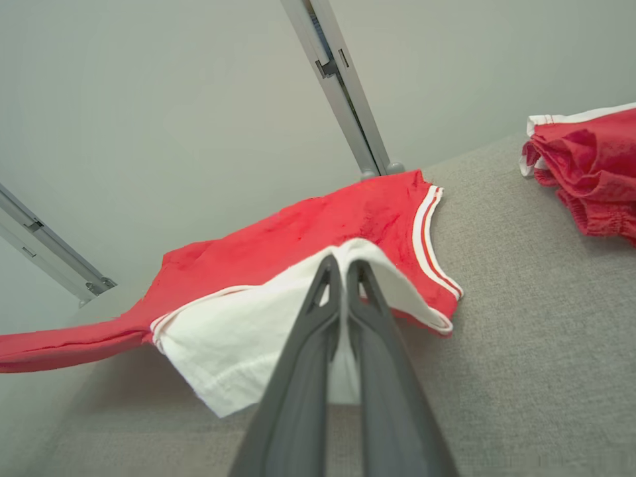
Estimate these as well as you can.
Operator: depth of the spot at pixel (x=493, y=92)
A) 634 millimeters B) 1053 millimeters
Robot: A
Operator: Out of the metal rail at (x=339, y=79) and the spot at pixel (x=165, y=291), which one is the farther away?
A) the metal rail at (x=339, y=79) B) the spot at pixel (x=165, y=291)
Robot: A
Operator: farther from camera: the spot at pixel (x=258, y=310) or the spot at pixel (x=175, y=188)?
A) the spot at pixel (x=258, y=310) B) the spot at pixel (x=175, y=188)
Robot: B
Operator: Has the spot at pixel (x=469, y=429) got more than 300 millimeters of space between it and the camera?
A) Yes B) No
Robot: B
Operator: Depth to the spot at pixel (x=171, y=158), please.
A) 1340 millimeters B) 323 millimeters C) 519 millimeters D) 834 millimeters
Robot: D
